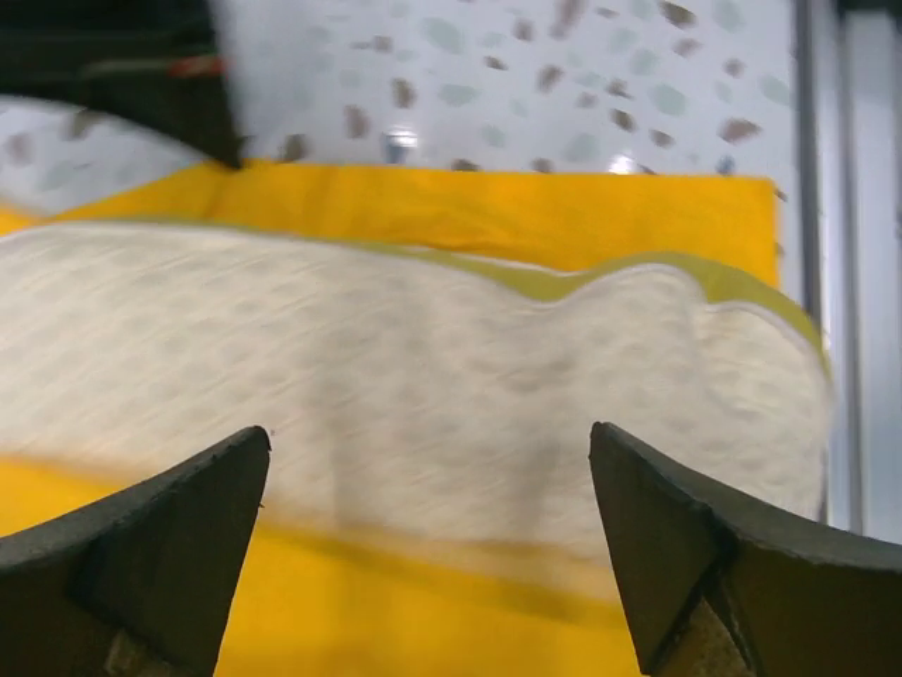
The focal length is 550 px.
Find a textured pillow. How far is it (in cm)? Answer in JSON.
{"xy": [427, 388], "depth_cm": 20.0}
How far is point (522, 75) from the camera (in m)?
0.304
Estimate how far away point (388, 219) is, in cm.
29.7
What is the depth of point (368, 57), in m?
0.308
